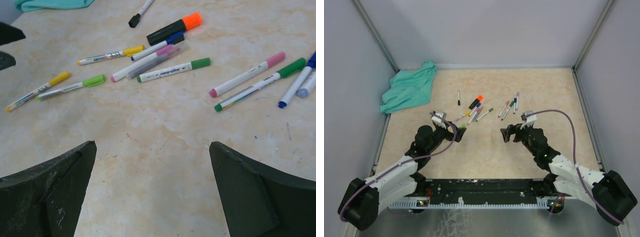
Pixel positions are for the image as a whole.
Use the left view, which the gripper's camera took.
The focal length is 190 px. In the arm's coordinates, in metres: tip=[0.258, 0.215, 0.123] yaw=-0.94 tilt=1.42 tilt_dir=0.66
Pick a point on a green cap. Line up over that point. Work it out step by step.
Green cap: at (201, 63)
Where the gripper would land: (175, 180)
Error right in the image: about 0.054 m
Error up in the image: about 0.176 m
Image right, in the arm's axes = (cos(yaw), sin(yaw)) = (cos(-0.94), sin(-0.94)) = (0.590, -0.808)
Image up, in the arm's axes = (-sin(yaw), cos(yaw)) = (0.808, 0.590)
Move = error right * image right + error up * image up = 0.054 * (0.590, -0.808) + 0.176 * (0.808, 0.590) = (0.174, 0.060) m
New position = tip + move = (0.258, 0.215) + (0.174, 0.060) = (0.432, 0.275) m
Distance to move = sqrt(0.174^2 + 0.060^2) = 0.184 m
Lined up before moving (within 0.02 m)? 0.184 >= 0.02, so no
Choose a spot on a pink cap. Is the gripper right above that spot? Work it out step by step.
Pink cap: at (275, 58)
Where the gripper would land: (175, 180)
Error right in the image: about 0.158 m
Error up in the image: about 0.159 m
Image right, in the arm's axes = (cos(yaw), sin(yaw)) = (cos(-0.94), sin(-0.94)) = (0.590, -0.808)
Image up, in the arm's axes = (-sin(yaw), cos(yaw)) = (0.808, 0.590)
Move = error right * image right + error up * image up = 0.158 * (0.590, -0.808) + 0.159 * (0.808, 0.590) = (0.222, -0.034) m
New position = tip + move = (0.258, 0.215) + (0.222, -0.034) = (0.480, 0.181) m
Distance to move = sqrt(0.222^2 + (-0.034)^2) = 0.225 m
Lined up (within 0.02 m)? 0.225 >= 0.02, so no
